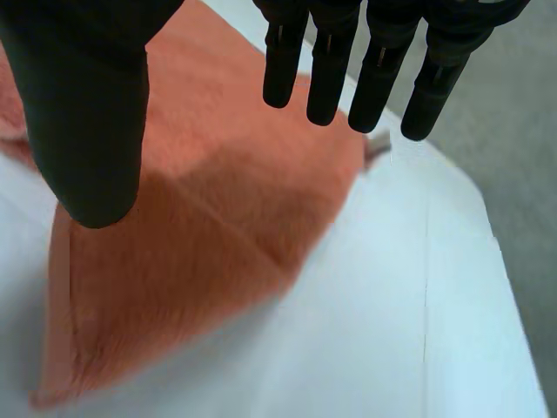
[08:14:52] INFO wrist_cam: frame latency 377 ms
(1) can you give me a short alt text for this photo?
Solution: robot hand above a cloth on a table
(2) dist the surface at (x=25, y=172) to the orange towel located at (x=201, y=252)?
Solution: The real-world distance between the surface at (x=25, y=172) and the orange towel located at (x=201, y=252) is approximately 9.2 centimetres.
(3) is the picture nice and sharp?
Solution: no, it's rather soft and blurry, especially around the cloth and the table.
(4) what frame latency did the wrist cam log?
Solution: the log shows a frame latency of 377 ms.
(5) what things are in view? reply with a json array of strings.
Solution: ["orange towel", "white table", "black robot fingers", "grey floor"]
(6) Looking at this photo, is the surface at (x=459, y=393) farther from the camera than the orange towel located at (x=201, y=252)? Answer yes or no.
Solution: Yes
